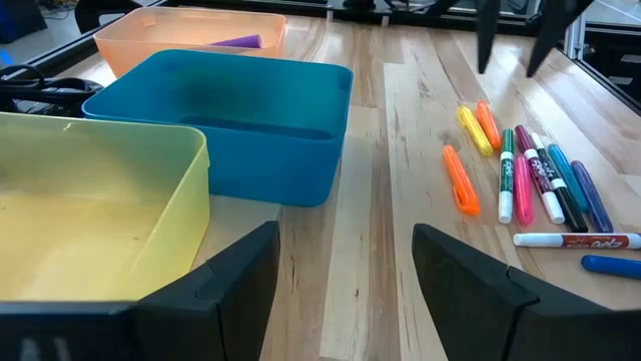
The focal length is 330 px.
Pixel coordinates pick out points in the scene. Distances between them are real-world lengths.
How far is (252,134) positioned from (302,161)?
0.04 meters

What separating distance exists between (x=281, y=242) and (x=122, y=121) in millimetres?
133

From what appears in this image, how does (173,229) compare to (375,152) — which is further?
(375,152)

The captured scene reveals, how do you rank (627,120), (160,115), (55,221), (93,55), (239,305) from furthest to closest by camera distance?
1. (93,55)
2. (627,120)
3. (160,115)
4. (55,221)
5. (239,305)

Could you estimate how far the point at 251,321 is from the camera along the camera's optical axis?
0.247ft

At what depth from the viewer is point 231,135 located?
21.5 cm

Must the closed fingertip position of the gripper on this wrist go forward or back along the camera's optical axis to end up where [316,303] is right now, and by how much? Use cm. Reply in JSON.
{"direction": "forward", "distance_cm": 8.9}

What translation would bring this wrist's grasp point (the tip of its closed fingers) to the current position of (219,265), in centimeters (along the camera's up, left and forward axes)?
(0.1, 3.3, -3.8)

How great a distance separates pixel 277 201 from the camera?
0.26 metres

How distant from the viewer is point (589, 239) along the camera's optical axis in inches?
9.35

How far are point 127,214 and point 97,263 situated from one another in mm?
44

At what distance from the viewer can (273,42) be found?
42.9 centimetres

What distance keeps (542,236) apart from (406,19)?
549 millimetres

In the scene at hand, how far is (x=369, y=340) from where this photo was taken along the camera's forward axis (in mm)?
183

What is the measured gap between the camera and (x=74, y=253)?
216 mm

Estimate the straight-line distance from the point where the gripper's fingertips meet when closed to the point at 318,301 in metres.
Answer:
0.11

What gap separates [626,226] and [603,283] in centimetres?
7.7

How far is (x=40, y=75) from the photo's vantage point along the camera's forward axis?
0.29 metres

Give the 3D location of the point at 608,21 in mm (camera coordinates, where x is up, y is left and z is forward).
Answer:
(343, -608, 683)

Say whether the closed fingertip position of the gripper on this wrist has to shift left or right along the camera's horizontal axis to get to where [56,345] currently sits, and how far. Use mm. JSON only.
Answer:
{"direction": "left", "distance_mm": 39}

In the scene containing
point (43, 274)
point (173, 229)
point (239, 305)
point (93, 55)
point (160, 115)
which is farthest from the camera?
point (93, 55)

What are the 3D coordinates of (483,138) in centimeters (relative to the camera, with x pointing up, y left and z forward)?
(4.6, -16.5, 33.2)

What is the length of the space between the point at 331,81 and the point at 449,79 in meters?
0.24

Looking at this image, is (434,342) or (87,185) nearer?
(434,342)

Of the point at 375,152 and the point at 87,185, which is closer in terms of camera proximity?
the point at 87,185

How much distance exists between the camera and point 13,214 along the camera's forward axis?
239 mm

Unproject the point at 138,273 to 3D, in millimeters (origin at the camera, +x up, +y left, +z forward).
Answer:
(-39, 81, 141)
